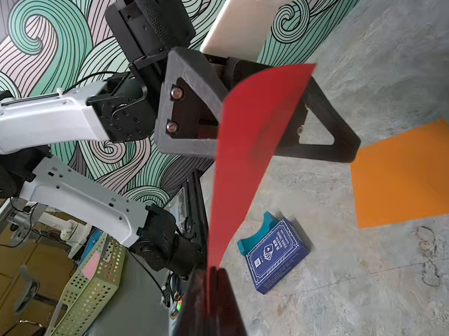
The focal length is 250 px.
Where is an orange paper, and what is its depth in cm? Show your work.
Pixel: (412, 180)
Opposite edges: (407, 131), (422, 217)
Apparent size = sqrt((422 - 407)**2 + (217 - 131)**2) = 87 px
Physical size ~ 10.9 cm
Depth = focal length * physical size / apparent size = 250 * 10.9 / 87 = 31.3 cm
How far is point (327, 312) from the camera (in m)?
0.29
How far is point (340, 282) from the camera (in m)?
0.30
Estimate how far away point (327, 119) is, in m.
0.16
